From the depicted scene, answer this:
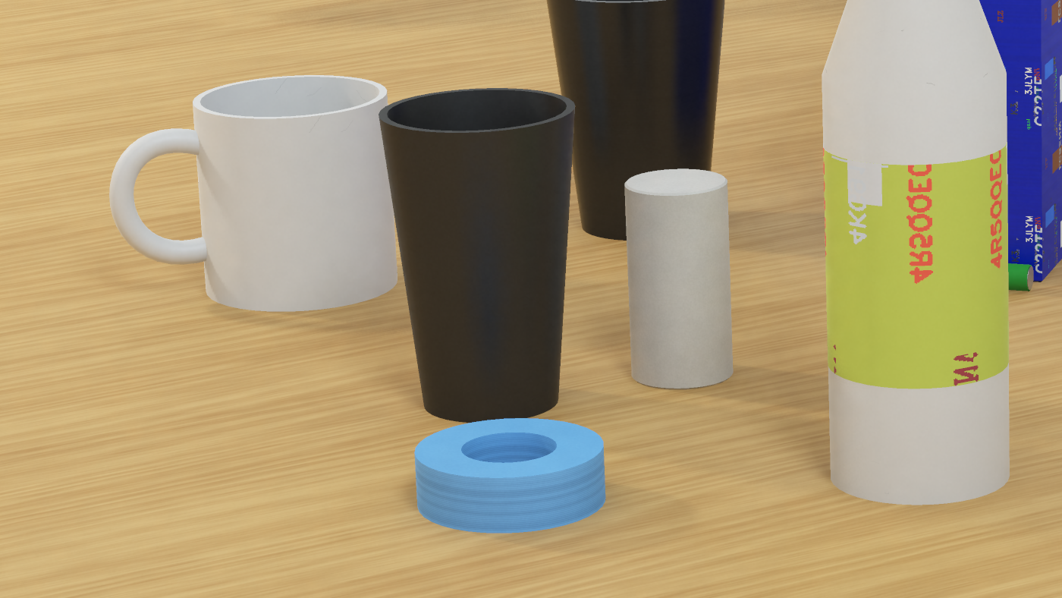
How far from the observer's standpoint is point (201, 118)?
1.440m

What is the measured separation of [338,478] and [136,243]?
0.816ft

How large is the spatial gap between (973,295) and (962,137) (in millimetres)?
53

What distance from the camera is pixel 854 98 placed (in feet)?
3.795

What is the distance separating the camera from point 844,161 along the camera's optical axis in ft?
3.826

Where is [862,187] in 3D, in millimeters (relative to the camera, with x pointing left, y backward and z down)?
(-107, -1163, -36)

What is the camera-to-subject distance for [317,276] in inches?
56.61

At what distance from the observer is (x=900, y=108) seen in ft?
3.771

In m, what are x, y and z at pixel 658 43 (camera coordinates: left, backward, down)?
(-0.052, -1.490, -0.105)

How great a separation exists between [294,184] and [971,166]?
0.357 metres

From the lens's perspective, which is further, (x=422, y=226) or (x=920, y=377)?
(x=422, y=226)

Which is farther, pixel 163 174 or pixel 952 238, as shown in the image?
pixel 163 174

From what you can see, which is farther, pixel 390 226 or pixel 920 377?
pixel 390 226

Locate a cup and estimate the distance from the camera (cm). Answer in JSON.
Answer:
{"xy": [483, 243], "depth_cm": 126.5}

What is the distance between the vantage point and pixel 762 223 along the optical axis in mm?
1541

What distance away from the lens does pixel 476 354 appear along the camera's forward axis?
1280 mm

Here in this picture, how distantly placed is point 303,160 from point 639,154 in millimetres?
159

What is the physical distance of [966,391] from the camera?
3.863 feet
